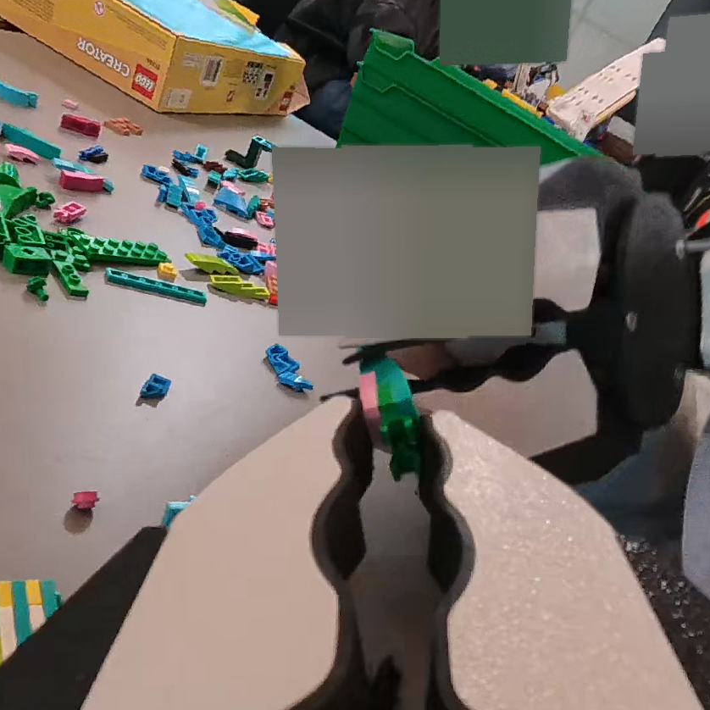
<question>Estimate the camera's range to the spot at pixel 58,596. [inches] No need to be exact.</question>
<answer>Approx. 7 inches.</answer>
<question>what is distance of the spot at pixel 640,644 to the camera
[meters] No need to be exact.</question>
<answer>Approx. 0.07 meters.</answer>
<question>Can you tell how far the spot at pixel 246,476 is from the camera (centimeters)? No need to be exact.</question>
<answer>Approx. 10 centimeters.</answer>
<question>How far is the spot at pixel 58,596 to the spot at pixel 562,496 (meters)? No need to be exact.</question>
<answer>Approx. 0.14 meters.</answer>
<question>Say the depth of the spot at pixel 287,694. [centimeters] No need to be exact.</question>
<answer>Approx. 7 centimeters.</answer>
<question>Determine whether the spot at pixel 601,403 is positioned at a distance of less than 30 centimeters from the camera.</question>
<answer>Yes.</answer>
